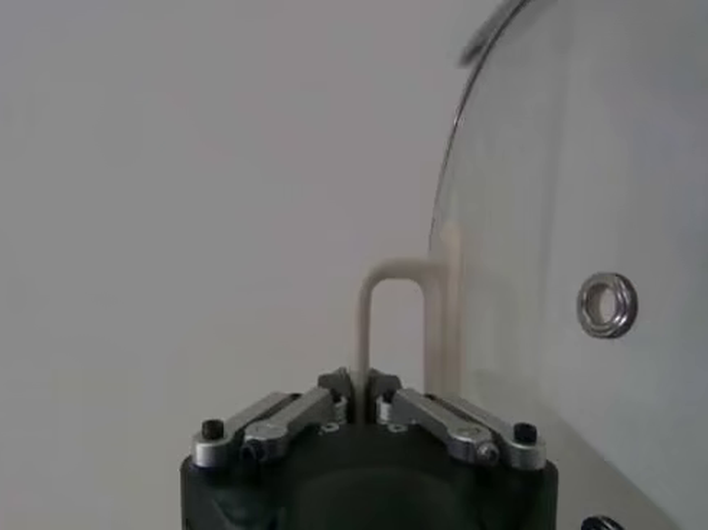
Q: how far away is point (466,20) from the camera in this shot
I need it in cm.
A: approximately 51.4 cm
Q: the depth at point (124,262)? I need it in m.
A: approximately 0.498 m
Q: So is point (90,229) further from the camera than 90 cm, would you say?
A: nope
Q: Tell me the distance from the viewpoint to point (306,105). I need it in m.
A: approximately 0.504 m
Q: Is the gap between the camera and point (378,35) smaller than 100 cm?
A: yep
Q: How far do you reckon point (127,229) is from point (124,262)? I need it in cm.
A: approximately 3.6 cm
